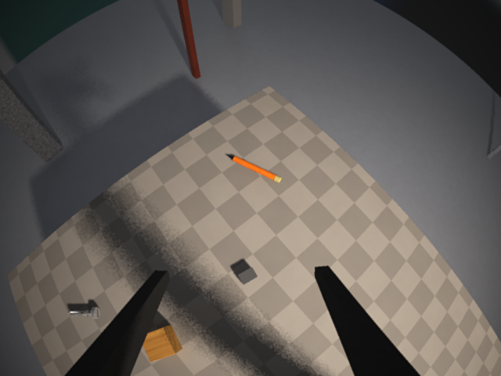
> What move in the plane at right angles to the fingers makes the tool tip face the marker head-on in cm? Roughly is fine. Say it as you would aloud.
right two centimetres and up one centimetre
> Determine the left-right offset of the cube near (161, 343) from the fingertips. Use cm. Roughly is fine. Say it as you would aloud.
left thirteen centimetres
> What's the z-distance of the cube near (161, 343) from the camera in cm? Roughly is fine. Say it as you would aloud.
thirty-one centimetres
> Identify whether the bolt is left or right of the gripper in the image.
left
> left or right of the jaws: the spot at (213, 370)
left
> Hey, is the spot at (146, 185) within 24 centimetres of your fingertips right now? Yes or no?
no
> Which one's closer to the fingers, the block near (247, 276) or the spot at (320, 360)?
the block near (247, 276)
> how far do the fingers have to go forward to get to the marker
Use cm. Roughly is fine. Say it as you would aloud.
thirty-seven centimetres
